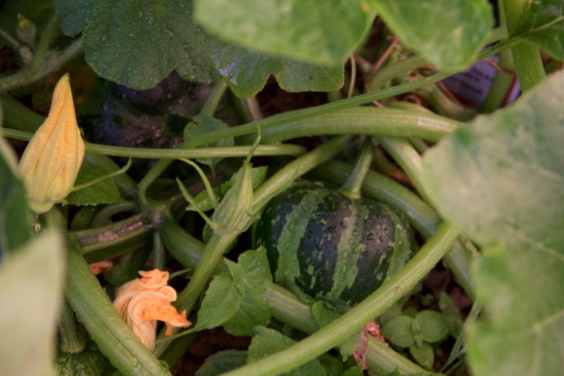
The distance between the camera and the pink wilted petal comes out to 60.8 cm.
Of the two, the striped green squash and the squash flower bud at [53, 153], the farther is the striped green squash.
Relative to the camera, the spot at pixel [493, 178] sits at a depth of 47.0 cm.
